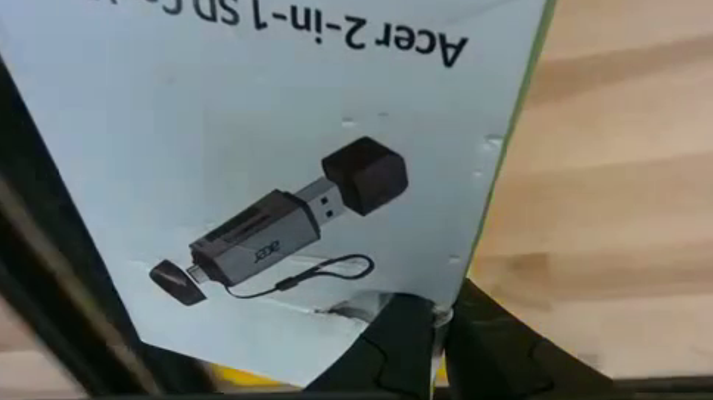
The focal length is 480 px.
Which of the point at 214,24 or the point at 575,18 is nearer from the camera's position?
the point at 214,24

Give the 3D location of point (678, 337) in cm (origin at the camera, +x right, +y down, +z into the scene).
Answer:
(16.6, 7.1, 23.0)

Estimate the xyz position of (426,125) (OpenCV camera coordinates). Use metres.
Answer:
(0.011, -0.011, 0.071)

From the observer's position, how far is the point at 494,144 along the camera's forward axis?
0.070 meters

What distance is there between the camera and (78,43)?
8.0 centimetres

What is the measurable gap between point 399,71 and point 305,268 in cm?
4.6

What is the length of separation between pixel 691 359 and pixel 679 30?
0.181m

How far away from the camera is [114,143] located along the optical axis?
91 millimetres

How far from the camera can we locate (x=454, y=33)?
6.3 centimetres

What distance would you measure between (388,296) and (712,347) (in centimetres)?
23.4

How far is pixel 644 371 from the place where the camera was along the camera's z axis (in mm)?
246

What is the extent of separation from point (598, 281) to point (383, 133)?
18.7cm

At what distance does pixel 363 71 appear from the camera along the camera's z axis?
0.069m

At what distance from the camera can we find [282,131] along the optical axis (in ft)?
0.259

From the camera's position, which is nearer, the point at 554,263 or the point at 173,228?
the point at 173,228

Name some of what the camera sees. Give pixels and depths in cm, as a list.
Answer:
- white SD card reader box (271, 137): 8.0 cm

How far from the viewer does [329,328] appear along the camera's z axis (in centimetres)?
10.6

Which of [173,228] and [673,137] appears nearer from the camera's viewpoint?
[173,228]
